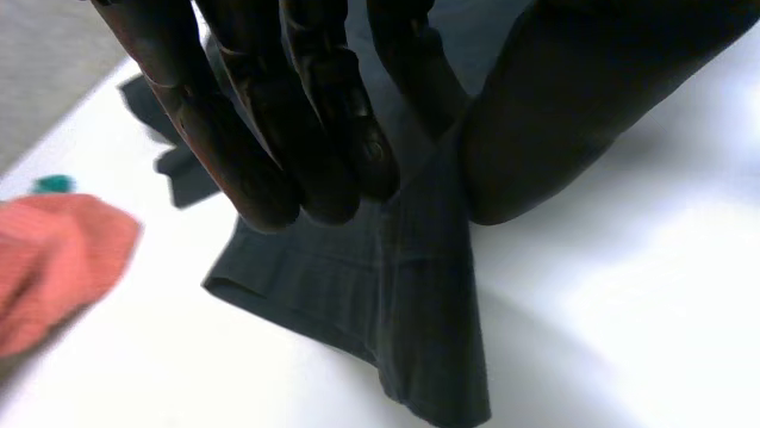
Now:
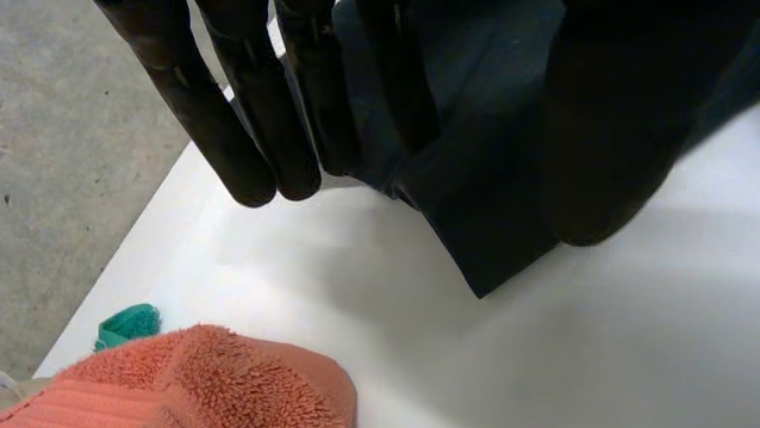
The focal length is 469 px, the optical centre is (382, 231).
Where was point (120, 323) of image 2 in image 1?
[50, 183]
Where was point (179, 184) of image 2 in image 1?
[105, 96]
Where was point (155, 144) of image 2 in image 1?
[94, 60]
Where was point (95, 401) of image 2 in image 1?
[31, 215]
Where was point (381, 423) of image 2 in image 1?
[143, 245]
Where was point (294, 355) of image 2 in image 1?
[121, 215]
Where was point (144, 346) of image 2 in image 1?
[59, 197]
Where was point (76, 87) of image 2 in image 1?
[39, 5]
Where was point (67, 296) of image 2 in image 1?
[9, 152]
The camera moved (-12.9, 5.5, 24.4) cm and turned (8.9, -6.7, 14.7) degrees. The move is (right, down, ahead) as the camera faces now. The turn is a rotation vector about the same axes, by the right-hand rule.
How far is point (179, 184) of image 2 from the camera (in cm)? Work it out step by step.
Same point in image 1: (105, 96)
Lens distortion: small
Corrected for the turn = (105, 96) rotated by (-8.9, 6.7, -14.7) degrees = (165, 238)
Shift in y = 238 - 184 = 54 px
Pixels from centre = 238 - 231 = 7 px
Depth = (focal length × move down - pixels from centre × move ahead) / shift = (469 × 5.5 - 7 × 24.4) / 54 = (2579.5 - 170.8) / 54 = 2408.7 / 54 = 44.6 cm
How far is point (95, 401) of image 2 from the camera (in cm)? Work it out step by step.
Same point in image 1: (31, 215)
Lens distortion: small
Corrected for the turn = (31, 215) rotated by (-8.9, 6.7, -14.7) degrees = (119, 364)
Shift in y = 364 - 401 = -37 px
Pixels from centre = 364 - 231 = 133 px
Depth = (focal length × move down - pixels from centre × move ahead) / shift = (469 × 5.5 - 133 × 24.4) / (-37) = (2579.5 - 3245.2) / (-37) = -665.7 / (-37) = 18.0 cm
